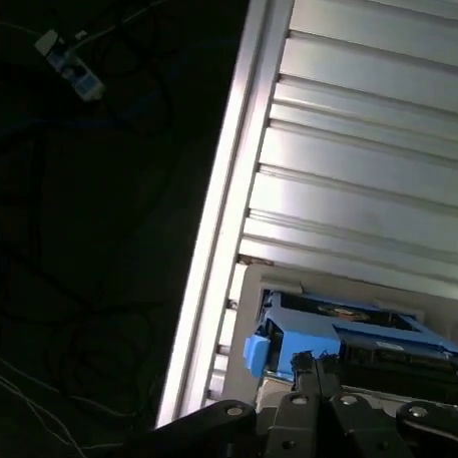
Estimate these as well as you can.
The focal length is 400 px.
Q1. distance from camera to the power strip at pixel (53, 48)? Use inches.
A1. 44.6 inches

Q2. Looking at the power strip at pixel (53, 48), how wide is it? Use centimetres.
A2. 7.2 centimetres

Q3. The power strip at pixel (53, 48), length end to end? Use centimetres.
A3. 24.2 centimetres

